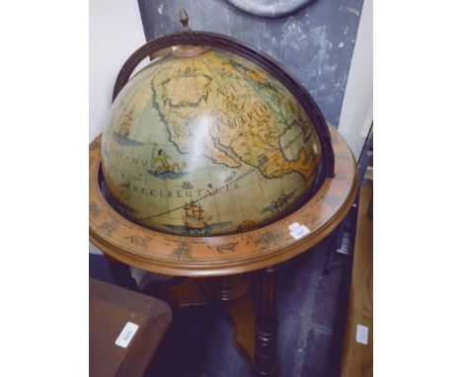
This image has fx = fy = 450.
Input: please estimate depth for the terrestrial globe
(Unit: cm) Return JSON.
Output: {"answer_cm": 104.1}
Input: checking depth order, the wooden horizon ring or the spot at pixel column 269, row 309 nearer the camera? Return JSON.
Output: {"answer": "wooden horizon ring"}
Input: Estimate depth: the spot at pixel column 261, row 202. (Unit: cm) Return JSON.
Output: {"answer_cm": 108.1}
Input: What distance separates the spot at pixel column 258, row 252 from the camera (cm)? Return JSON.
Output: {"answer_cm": 102.4}
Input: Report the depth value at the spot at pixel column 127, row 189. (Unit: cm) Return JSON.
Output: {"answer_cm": 112.2}
